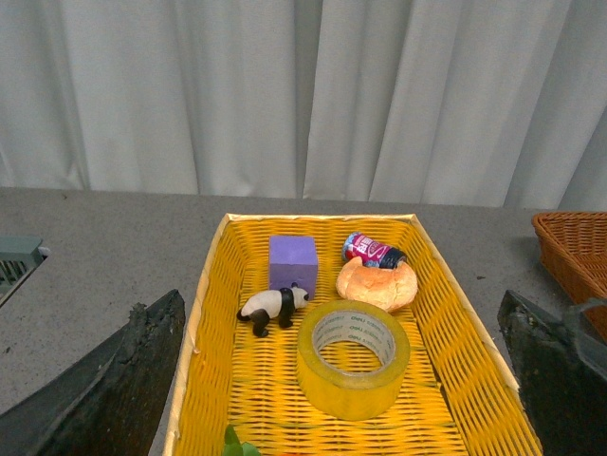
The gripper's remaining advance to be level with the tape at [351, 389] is 141 mm.
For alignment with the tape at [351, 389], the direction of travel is right.
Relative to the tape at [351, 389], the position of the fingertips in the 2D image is higher.
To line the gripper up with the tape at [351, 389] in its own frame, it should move 32 mm right and 219 mm down.
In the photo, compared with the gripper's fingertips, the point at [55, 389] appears lower.
